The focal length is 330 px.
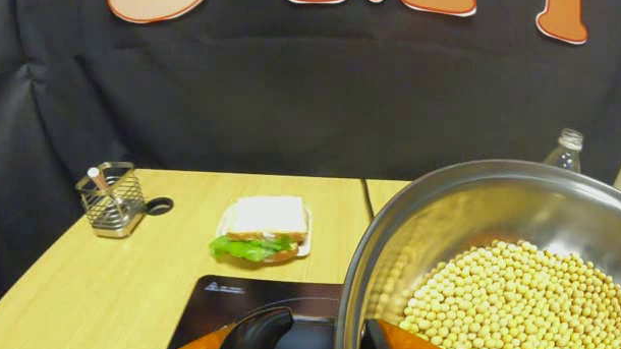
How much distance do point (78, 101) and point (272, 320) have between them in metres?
0.807

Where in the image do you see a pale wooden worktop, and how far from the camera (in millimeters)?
[104,299], 335 millimeters

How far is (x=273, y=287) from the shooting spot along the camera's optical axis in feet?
1.064

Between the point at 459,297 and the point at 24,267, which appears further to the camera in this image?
the point at 24,267

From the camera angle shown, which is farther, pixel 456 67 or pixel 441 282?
pixel 456 67

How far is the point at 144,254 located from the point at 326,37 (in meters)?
0.516

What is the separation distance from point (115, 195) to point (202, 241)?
162mm

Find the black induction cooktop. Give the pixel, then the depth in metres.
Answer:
(237, 294), 0.312 metres

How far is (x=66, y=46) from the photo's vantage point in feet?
1.872

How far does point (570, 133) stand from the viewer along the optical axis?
28.8cm

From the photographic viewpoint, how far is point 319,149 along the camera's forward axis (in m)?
0.666

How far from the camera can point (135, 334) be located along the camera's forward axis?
0.293m

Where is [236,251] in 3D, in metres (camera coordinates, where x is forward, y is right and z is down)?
(0.402, -0.095, 0.114)

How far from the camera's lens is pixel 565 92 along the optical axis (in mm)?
519

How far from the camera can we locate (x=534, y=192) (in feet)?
0.611

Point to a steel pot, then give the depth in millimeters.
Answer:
(522, 218), 194 millimeters

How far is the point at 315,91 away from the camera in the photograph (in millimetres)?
600

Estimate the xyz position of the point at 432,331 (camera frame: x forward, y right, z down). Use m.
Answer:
(0.153, 0.069, 0.098)

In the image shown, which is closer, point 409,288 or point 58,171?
point 409,288

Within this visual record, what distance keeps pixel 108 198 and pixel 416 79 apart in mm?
578
